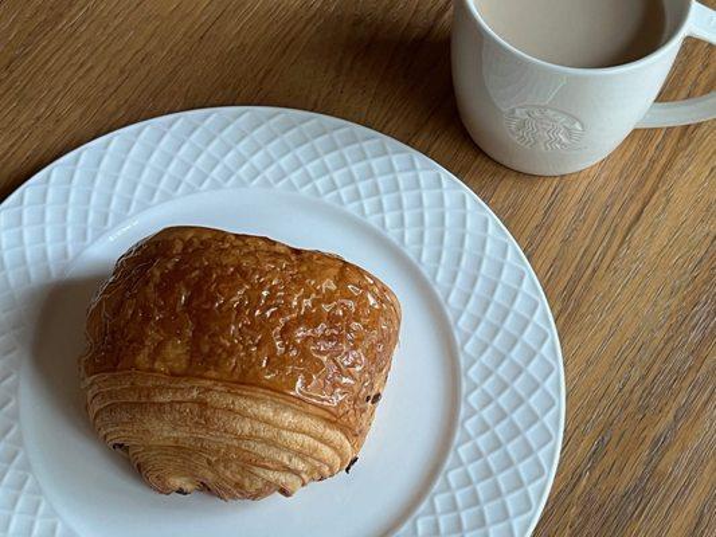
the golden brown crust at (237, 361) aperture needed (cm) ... 12
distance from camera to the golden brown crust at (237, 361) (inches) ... 22
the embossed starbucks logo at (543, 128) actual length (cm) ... 3
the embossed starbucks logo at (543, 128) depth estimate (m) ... 0.62
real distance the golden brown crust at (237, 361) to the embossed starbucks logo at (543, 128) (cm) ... 17
